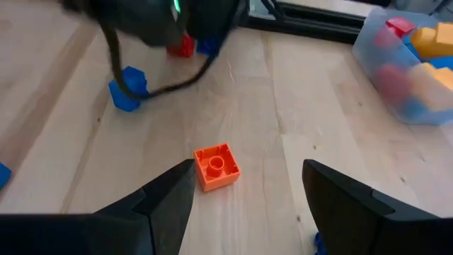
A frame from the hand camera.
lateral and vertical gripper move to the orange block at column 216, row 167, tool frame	2 centimetres to the left, then 5 centimetres down
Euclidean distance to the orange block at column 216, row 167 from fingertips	10 centimetres
